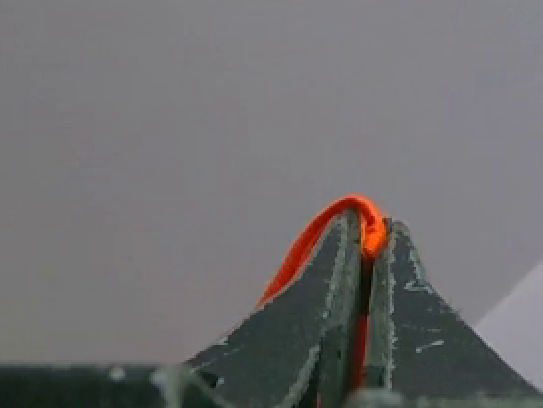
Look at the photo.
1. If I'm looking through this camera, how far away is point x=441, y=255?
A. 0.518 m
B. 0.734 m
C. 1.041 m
C. 1.041 m
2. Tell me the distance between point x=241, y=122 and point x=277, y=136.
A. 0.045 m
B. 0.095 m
A. 0.045 m
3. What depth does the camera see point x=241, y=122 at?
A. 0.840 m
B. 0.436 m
A. 0.840 m
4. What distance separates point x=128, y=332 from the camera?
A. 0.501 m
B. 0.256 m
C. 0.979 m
C. 0.979 m
